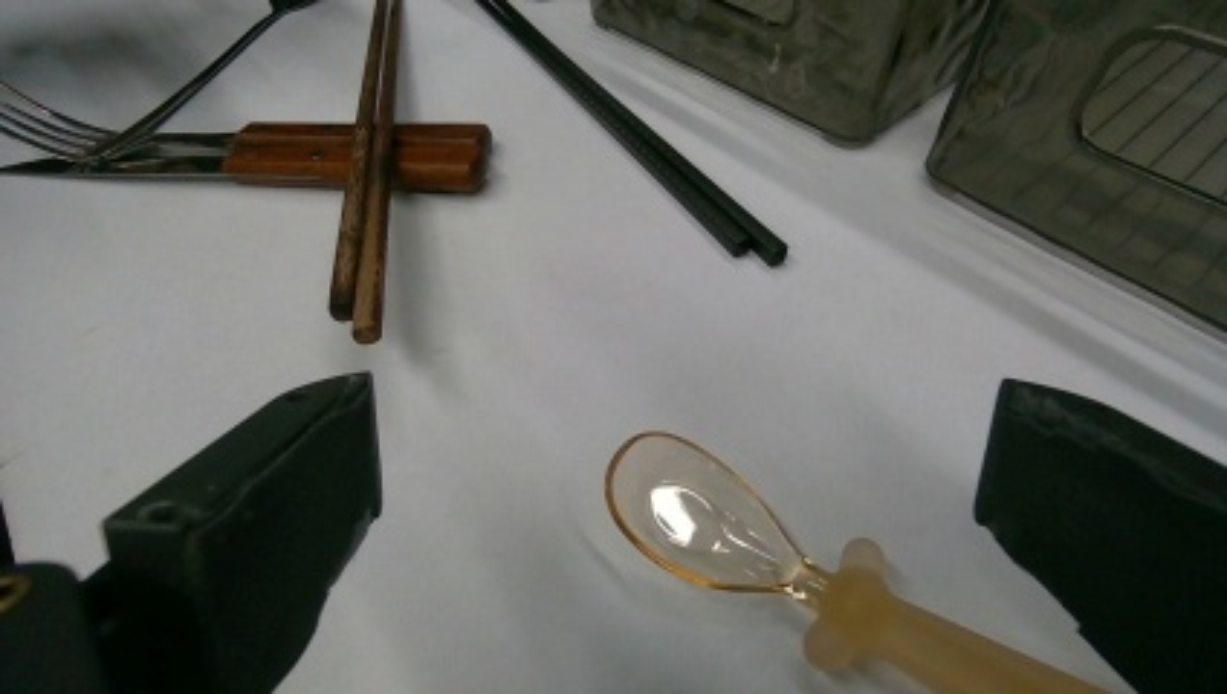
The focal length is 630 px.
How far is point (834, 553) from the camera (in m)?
0.134
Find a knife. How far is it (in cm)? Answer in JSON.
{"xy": [290, 154], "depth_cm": 22.5}
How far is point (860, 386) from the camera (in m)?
0.159
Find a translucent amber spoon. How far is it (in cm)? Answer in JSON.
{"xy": [687, 510], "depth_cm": 14.3}
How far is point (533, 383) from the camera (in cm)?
16.8
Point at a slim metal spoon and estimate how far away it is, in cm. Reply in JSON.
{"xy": [125, 140], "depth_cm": 25.1}
